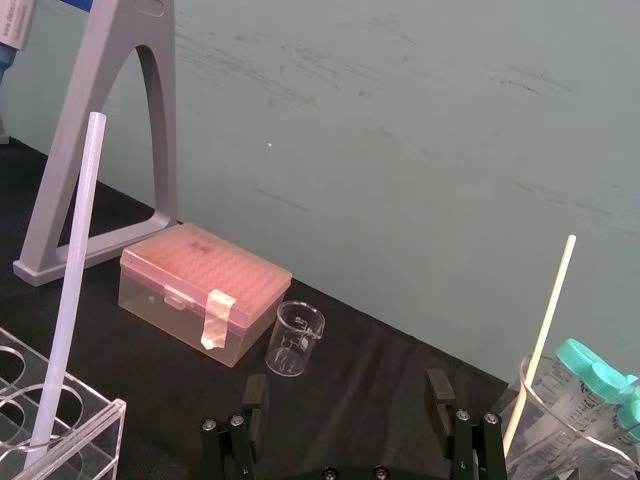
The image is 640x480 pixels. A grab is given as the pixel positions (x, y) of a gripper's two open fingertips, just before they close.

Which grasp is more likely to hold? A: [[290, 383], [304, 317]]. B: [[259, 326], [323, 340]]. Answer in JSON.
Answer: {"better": "A", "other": "blocked"}

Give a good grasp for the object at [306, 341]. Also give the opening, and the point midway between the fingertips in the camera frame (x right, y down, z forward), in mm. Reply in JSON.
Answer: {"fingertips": [[268, 373], [325, 332]], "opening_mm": 78, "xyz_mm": [-19, 85, 318]}

